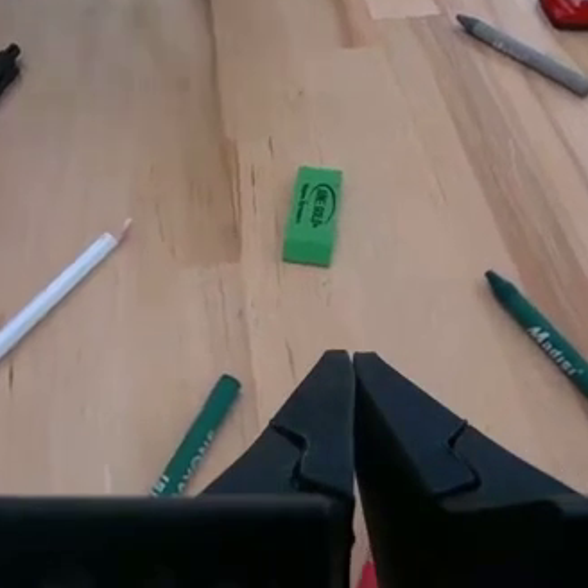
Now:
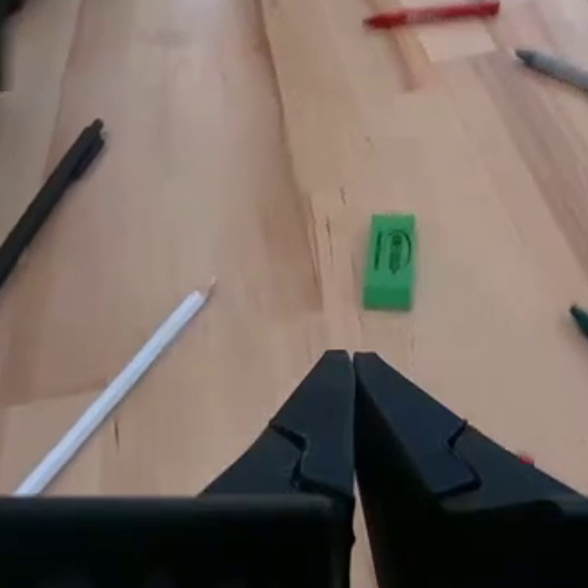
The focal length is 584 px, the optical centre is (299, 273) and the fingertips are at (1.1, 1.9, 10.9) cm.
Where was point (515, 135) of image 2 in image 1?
[449, 100]
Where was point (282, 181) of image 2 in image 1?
[208, 128]
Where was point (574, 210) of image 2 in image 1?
[498, 178]
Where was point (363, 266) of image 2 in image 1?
[285, 219]
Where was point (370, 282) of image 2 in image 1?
[291, 235]
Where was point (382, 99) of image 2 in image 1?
[320, 53]
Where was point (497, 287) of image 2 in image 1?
[417, 248]
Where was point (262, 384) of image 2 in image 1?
[171, 331]
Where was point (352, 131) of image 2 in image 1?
[285, 82]
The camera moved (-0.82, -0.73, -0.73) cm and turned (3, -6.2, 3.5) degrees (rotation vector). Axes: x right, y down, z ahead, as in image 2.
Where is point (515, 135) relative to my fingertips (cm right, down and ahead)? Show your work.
In image 1: (449, 100)
Lens distortion: small
With the camera's turn undone = (449, 100) rotated by (-3, 6.2, -3.5) degrees = (505, 117)
Parallax in y = 117 − 135 = -18 px
Pixels from centre = 117 − 273 = -156 px
Depth = (focal length × move down − pixels from centre × move ahead) ÷ parallax = (584 × (-0.73) − (-156) × (-0.73)) ÷ (-18) = (-426.32 − 113.88) ÷ (-18) = -540.2 ÷ (-18) = 30.0 cm
Right of the camera = (x − centre x) × depth ÷ focal length = (515 − 299) × 30.0 ÷ 584 = 11.1 cm
Down from the camera = (y − centre y) × depth ÷ focal length = (135 − 273) × 30.0 ÷ 584 = -7.1 cm
From the fingertips = (right, down, depth) − fingertips = (11.1, -7.1, 30.0) − (1.1, 1.9, 10.9) = (10.0, -9.0, 19.1) cm
Between the fingers? no
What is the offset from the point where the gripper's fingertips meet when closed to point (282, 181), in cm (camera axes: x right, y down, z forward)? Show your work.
In image 1: (208, 128)
Lens distortion: small
With the camera's turn undone = (208, 128) rotated by (-3, 6.2, -3.5) degrees = (265, 165)
Parallax in x = 265 − 282 = -17 px
Pixels from centre = 265 − 299 = -34 px
Depth = (focal length × move right − pixels from centre × move ahead) ÷ parallax = (584 × (-0.82) − (-34) × (-0.73)) ÷ (-17) = (-478.88 − 24.82) ÷ (-17) = -503.7 ÷ (-17) = 29.6 cm
Right of the camera = (x − centre x) × depth ÷ focal length = (282 − 299) × 29.6 ÷ 584 = -0.9 cm
Down from the camera = (y − centre y) × depth ÷ focal length = (181 − 273) × 29.6 ÷ 584 = -4.7 cm
From the fingertips = (right, down, depth) − fingertips = (-0.9, -4.7, 29.6) − (1.1, 1.9, 10.9) = (-2.0, -6.6, 18.7) cm
Between the fingers? no
